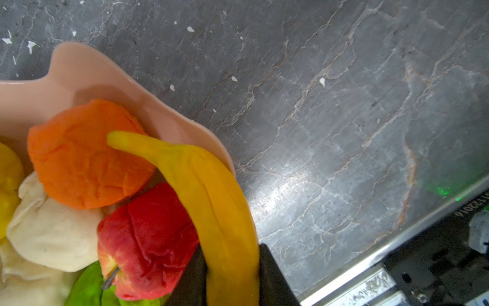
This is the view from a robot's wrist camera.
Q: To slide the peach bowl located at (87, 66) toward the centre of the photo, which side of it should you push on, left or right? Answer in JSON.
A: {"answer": "left"}
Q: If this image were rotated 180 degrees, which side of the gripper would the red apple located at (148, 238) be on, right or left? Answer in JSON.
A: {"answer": "right"}
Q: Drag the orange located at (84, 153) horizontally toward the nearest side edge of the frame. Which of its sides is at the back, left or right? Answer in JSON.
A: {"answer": "right"}
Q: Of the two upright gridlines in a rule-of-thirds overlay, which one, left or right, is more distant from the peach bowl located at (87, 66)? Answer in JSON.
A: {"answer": "right"}
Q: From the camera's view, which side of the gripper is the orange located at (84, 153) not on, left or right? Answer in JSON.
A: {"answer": "right"}
